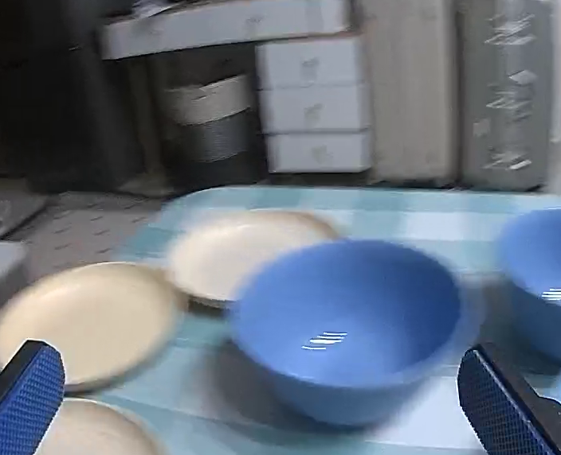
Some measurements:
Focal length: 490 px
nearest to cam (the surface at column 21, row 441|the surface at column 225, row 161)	The surface at column 21, row 441.
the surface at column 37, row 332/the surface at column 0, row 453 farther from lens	The surface at column 37, row 332.
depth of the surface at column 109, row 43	1.73 meters.
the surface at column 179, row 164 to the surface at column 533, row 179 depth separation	0.44 meters.
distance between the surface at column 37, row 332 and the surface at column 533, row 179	1.56 meters.
